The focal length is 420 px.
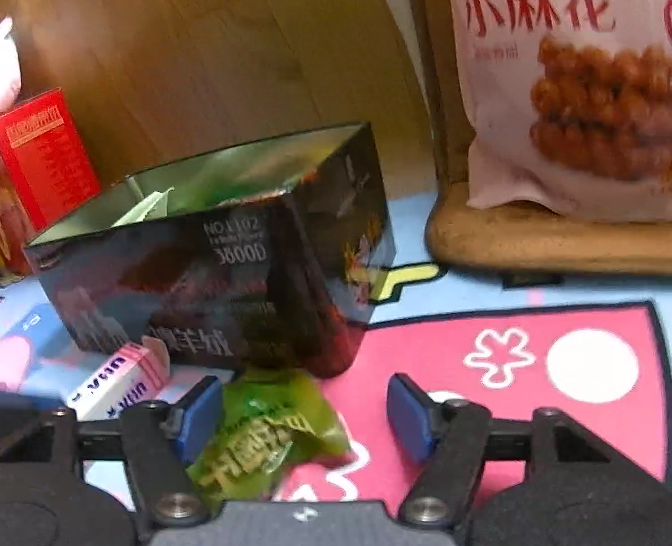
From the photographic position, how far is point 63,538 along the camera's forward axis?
40 millimetres

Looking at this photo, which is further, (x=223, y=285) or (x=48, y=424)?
(x=223, y=285)

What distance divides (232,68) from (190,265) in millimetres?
250

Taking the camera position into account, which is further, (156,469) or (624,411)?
(624,411)

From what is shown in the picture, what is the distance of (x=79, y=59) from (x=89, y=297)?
0.340 meters

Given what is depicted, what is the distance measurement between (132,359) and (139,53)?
0.322 metres

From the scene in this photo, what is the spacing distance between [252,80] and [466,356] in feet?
0.975

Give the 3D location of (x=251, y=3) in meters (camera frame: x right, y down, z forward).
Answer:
(-0.064, -0.223, 0.292)

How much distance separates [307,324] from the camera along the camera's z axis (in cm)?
16.6

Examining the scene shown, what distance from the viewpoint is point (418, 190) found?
34.4 cm

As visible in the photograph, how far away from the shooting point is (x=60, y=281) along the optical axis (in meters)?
0.209

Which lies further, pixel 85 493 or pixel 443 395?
pixel 443 395

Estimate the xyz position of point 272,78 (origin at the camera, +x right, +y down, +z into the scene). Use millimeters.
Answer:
(-52, -169, 336)

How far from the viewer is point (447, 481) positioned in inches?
2.51

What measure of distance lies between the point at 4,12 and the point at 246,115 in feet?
1.340

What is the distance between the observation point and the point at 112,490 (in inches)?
5.20

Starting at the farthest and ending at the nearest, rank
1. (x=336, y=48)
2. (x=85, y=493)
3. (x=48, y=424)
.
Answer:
(x=336, y=48)
(x=48, y=424)
(x=85, y=493)

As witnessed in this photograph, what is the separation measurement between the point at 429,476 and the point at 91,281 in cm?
19.8

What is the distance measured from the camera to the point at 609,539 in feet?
0.137

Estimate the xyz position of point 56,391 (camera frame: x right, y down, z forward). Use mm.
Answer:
(-171, 73, 212)

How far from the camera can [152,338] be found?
196mm

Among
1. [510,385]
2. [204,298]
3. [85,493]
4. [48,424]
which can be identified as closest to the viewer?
[85,493]

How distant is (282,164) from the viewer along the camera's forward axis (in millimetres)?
259
